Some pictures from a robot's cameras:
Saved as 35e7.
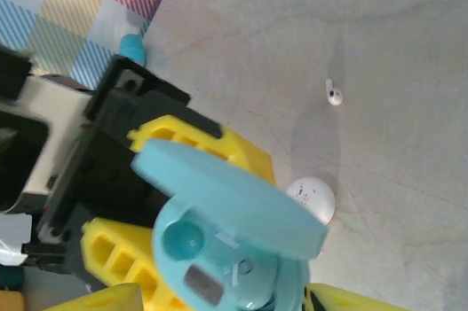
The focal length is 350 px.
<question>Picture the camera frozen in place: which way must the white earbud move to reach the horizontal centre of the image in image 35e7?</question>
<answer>left</answer>
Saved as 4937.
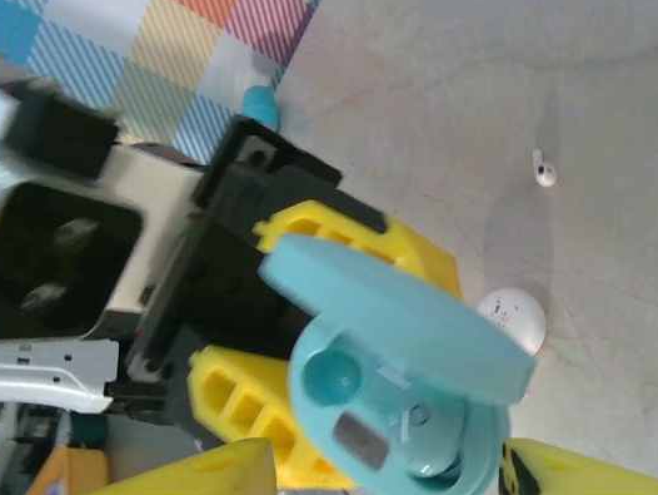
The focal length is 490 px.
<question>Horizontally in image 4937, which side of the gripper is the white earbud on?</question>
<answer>right</answer>
